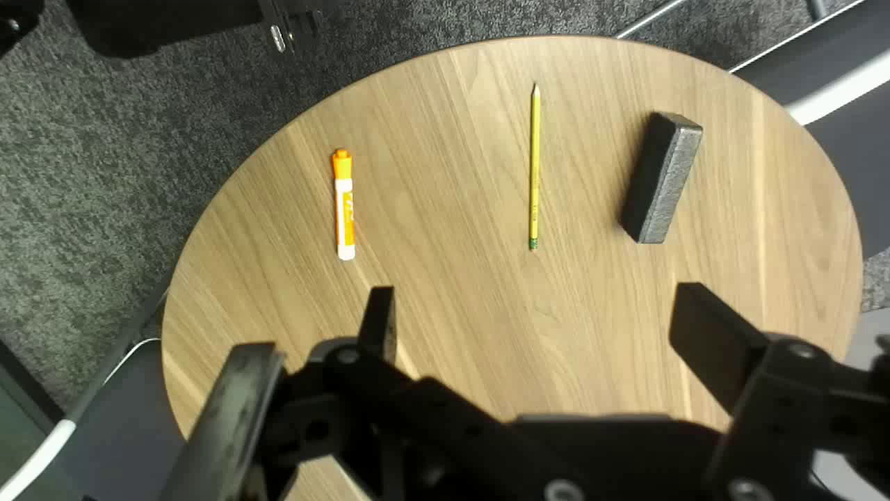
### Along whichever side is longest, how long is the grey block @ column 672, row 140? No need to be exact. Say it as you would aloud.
One hundred thirty-two millimetres.

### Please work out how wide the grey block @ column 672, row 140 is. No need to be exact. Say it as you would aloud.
Fifty-three millimetres.

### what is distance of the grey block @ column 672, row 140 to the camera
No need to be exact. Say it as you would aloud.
Four hundred eighty-eight millimetres.

